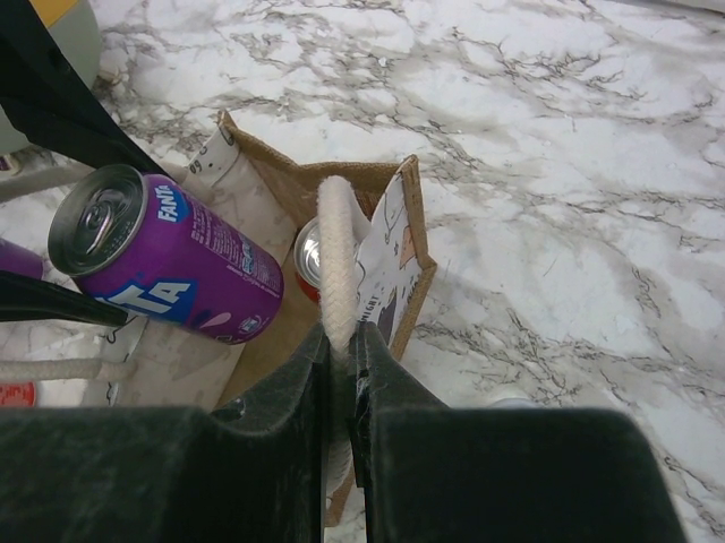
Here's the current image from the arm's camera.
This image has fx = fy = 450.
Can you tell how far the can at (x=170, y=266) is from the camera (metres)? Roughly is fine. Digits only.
0.19
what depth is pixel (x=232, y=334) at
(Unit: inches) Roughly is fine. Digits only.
10
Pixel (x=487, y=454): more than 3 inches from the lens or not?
No.
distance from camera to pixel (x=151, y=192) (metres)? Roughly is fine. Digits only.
0.19
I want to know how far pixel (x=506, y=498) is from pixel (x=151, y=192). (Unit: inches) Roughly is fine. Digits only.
8
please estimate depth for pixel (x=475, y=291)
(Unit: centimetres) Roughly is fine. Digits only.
37
